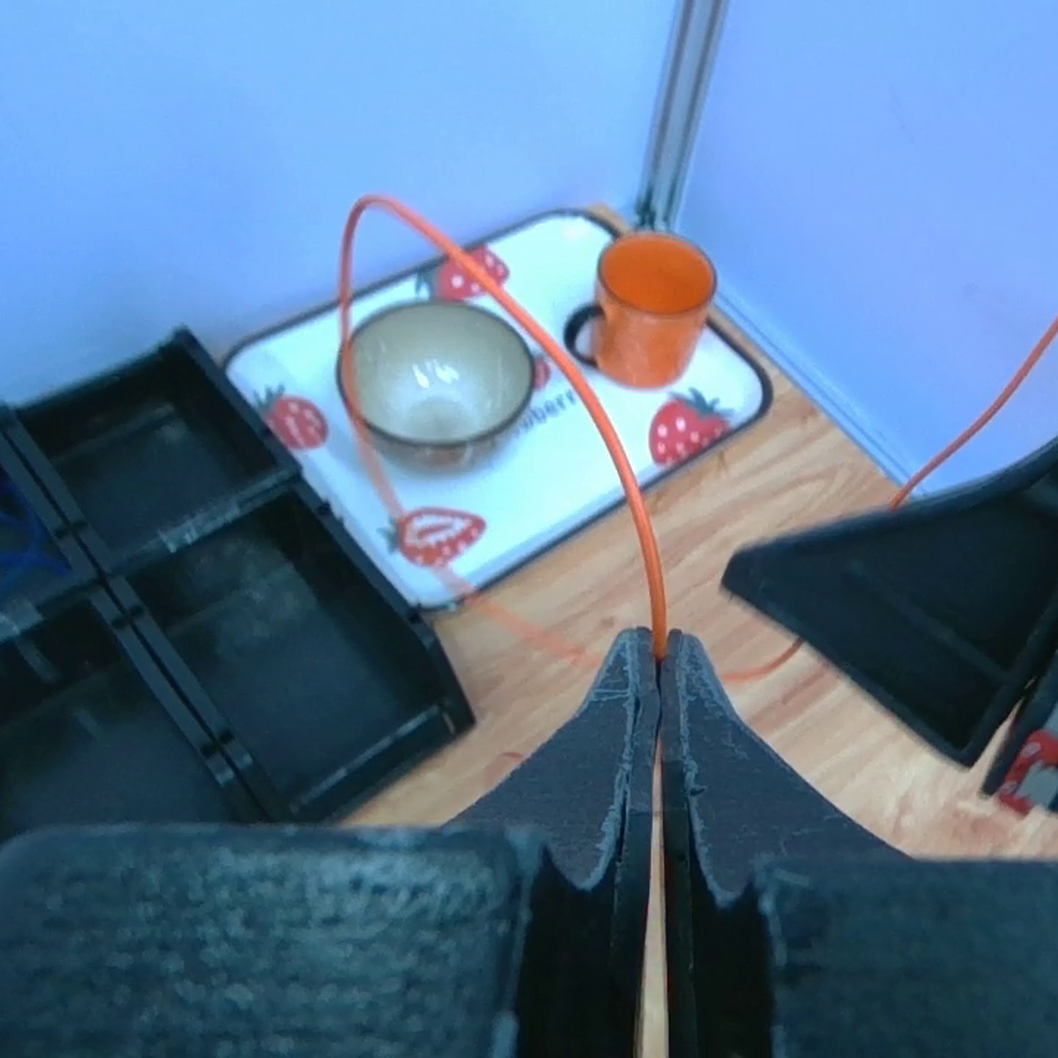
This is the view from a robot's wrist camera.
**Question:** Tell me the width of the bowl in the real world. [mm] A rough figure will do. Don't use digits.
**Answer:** One hundred twenty millimetres

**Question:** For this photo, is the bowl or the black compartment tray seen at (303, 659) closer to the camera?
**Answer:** The black compartment tray

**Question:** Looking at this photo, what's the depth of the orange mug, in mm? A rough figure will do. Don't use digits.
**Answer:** Seven hundred twenty-three millimetres

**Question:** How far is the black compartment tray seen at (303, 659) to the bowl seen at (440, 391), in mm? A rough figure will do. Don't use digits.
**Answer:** Two hundred fifteen millimetres

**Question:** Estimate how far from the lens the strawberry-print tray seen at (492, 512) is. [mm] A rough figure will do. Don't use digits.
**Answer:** Six hundred sixty-four millimetres

